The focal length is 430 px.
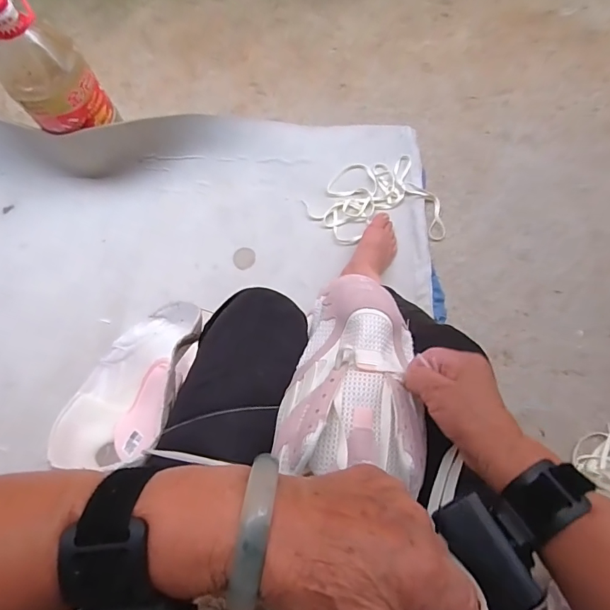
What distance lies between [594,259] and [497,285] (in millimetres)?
230

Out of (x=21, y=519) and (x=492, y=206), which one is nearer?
(x=21, y=519)

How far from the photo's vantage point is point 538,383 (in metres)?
0.79

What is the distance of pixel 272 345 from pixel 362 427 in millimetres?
123

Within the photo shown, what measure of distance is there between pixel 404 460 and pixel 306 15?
1.14 meters

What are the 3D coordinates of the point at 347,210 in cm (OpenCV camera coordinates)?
(9.0, -20.0, 89.9)

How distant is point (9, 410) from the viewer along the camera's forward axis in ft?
2.64

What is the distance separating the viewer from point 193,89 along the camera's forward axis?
1035 mm

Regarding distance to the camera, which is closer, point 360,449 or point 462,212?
point 360,449

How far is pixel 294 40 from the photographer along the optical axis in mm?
1069

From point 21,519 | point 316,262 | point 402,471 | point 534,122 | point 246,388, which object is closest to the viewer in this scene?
point 21,519

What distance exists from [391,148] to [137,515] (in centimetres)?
92.6

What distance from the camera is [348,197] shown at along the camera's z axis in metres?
0.91

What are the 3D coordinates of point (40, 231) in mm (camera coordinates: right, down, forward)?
(-571, -160, 919)

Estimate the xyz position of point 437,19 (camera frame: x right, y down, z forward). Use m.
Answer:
(0.330, -0.709, 1.057)

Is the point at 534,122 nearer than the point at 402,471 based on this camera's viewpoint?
No

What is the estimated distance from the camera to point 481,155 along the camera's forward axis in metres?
0.92

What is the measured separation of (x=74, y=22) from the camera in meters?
1.09

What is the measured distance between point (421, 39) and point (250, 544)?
1181mm

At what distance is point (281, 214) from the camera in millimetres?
909

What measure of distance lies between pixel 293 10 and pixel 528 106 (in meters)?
0.63

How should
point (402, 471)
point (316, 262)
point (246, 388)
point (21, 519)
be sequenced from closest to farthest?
1. point (21, 519)
2. point (402, 471)
3. point (246, 388)
4. point (316, 262)

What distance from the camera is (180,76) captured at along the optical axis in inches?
41.37
